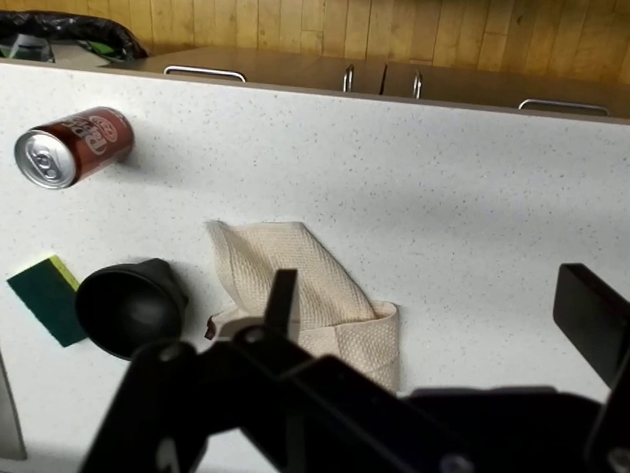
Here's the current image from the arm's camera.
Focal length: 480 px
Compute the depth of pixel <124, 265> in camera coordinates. roughly 54.8 cm
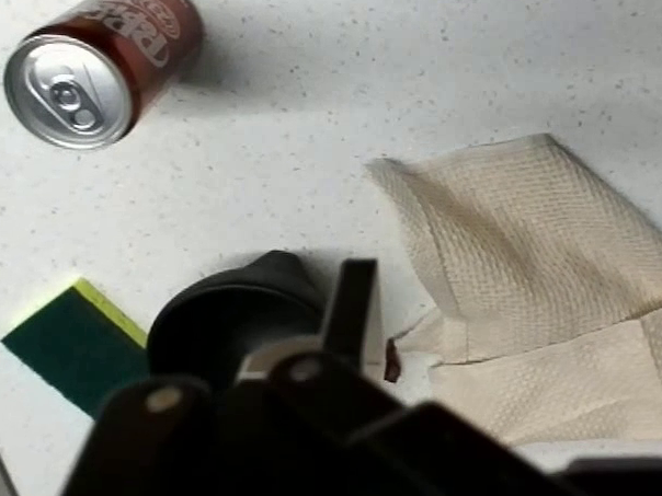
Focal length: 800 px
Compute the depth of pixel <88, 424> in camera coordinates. roughly 61.2 cm
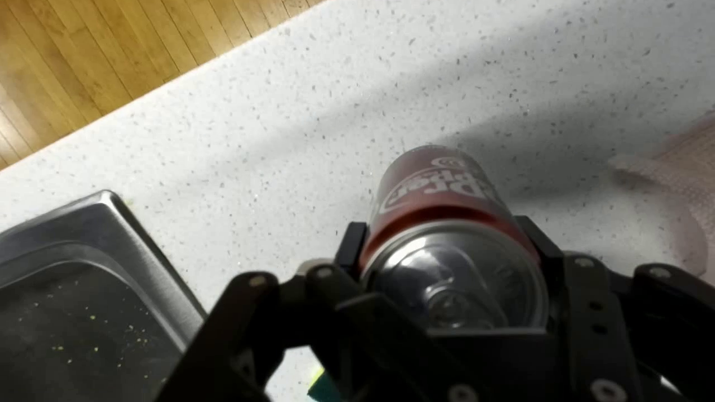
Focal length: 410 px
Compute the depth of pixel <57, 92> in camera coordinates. roughly 120.1 cm
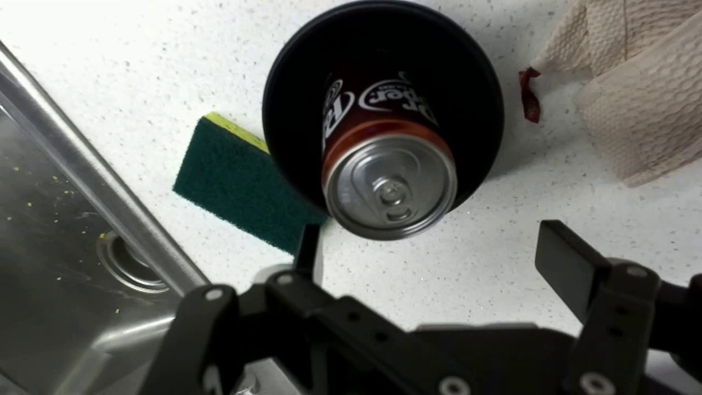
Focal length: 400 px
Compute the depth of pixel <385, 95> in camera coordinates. roughly 16.3 cm
